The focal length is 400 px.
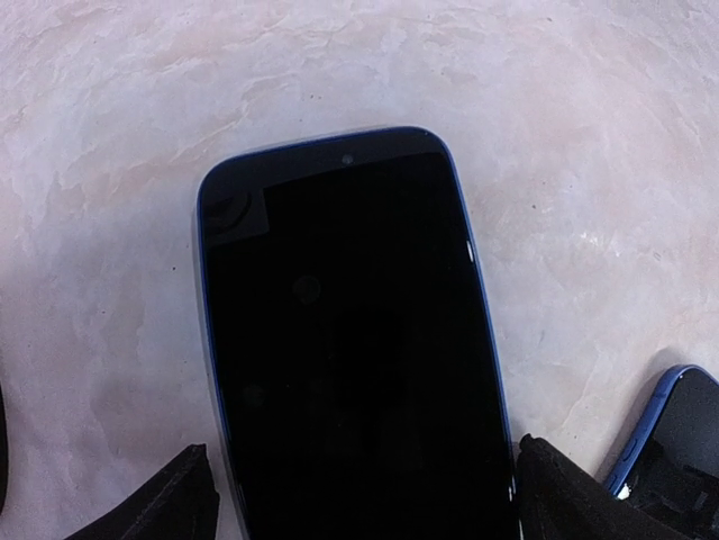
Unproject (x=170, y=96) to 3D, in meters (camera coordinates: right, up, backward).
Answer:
(-0.069, 0.063, -0.122)

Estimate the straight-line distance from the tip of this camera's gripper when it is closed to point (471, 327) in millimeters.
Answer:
46

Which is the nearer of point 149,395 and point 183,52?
point 149,395

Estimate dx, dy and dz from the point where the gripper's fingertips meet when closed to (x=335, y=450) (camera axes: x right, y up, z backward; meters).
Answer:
(-0.008, 0.005, 0.001)

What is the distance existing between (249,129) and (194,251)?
0.138 ft

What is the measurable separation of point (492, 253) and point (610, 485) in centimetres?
7.8

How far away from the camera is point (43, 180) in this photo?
0.117 m

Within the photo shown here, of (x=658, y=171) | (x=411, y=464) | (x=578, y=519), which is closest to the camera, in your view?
(x=578, y=519)

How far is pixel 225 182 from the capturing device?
10.9 centimetres

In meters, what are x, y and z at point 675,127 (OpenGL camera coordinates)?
(0.128, 0.058, -0.119)

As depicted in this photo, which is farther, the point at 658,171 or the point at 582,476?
the point at 658,171

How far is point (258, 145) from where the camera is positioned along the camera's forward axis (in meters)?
0.117

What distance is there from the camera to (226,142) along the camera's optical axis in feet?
0.385

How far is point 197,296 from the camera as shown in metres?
0.107

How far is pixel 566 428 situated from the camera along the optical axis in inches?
3.83

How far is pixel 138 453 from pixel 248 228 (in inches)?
2.97

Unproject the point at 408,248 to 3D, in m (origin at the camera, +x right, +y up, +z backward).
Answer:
(0.013, 0.006, -0.104)

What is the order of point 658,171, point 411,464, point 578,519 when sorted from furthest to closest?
point 658,171
point 411,464
point 578,519

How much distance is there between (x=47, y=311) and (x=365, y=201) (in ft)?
0.373

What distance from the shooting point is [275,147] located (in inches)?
4.50

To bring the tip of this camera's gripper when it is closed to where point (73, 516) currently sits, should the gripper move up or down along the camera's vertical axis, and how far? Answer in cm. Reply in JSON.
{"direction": "down", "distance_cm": 3.3}

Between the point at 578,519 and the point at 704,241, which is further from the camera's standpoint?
the point at 704,241

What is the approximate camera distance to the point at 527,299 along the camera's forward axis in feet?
0.346

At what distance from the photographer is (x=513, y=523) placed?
0.089m

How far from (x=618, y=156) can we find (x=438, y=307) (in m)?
0.087

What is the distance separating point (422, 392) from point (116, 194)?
0.375 feet

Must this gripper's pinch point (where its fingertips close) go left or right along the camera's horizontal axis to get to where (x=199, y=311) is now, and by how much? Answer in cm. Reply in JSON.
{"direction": "left", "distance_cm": 4.7}
